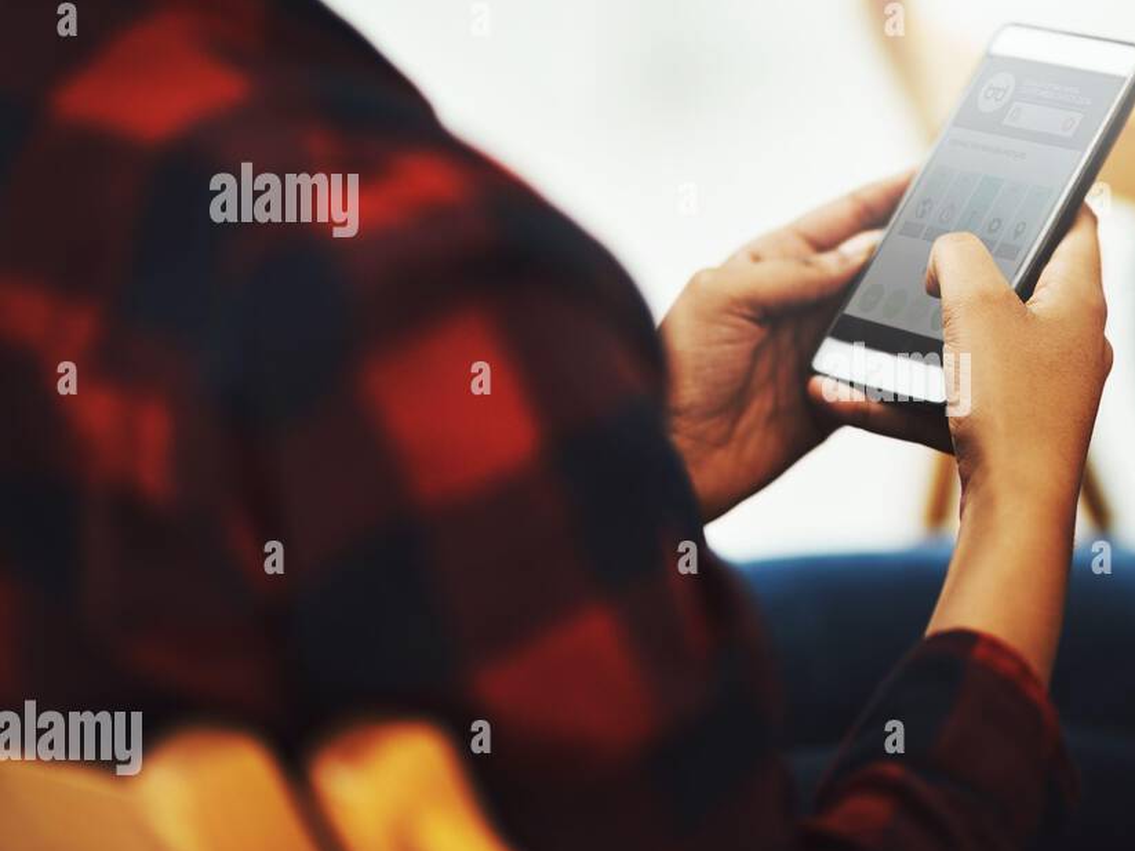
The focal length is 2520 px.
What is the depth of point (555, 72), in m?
1.010
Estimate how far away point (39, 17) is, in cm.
64.9
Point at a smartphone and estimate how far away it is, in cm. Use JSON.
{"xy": [988, 196], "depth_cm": 79.2}
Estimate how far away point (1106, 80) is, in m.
0.804
